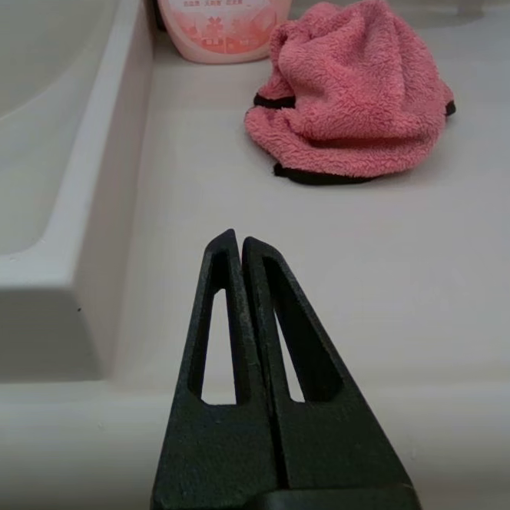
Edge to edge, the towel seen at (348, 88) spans 0.12 meters.
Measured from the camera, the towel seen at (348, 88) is 0.28 meters away.
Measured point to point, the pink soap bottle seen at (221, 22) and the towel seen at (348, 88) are 0.16 meters apart.
